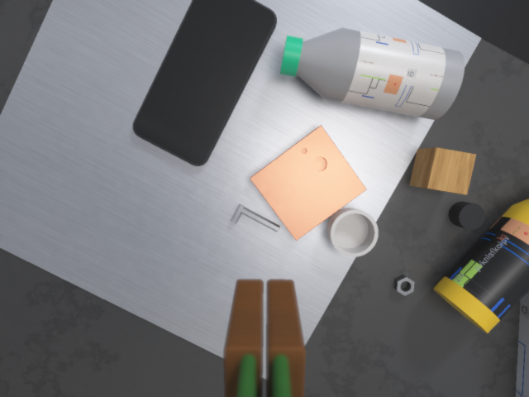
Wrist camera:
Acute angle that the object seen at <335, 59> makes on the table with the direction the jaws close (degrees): 10
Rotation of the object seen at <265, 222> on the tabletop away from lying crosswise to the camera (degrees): 28
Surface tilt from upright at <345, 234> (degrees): 90
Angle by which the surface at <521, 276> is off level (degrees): 2
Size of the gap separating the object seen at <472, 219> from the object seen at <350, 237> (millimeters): 76
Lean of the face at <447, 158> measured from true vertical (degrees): 90
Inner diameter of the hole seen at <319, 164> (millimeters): 13
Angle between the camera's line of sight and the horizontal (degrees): 84
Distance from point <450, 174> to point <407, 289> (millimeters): 117
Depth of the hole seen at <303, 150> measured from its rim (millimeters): 3
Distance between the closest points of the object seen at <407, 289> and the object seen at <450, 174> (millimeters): 86
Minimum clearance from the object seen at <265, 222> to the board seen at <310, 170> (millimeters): 4
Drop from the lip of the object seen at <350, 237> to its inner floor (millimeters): 17
